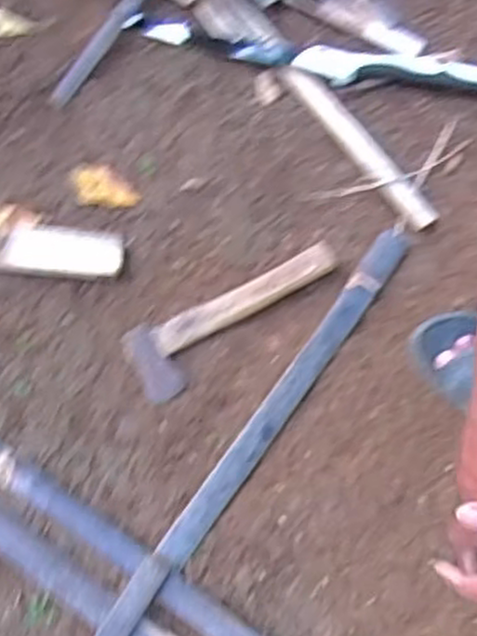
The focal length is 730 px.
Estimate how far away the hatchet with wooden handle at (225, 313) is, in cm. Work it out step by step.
Edge pixels: (130, 364), (337, 263)
Real span ≈ 27.3 cm
Span in pixels = √((337 - 130)² + (364 - 263)²) = 230 px
Depth = focal length · real span / span in pixels = 730 · 27.3 / 230 = 86.6 cm
